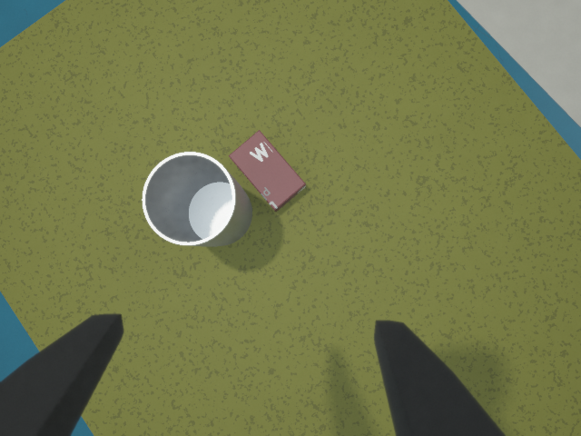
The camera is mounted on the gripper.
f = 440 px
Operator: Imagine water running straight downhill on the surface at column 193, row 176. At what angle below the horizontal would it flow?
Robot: 89°.
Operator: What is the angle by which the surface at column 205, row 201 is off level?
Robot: 0°.
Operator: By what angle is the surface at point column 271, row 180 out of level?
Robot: 0°.
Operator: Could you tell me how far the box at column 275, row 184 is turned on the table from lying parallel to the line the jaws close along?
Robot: 49°.
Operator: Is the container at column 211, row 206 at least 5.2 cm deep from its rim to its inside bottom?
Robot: Yes.
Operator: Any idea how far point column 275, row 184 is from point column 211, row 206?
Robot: 5.6 cm.
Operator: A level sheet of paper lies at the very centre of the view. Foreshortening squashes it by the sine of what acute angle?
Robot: 84°.
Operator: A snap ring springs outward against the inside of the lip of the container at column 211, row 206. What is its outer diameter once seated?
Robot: 5.3 cm.
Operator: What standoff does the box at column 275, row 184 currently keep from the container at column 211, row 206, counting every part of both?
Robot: 0.8 cm.
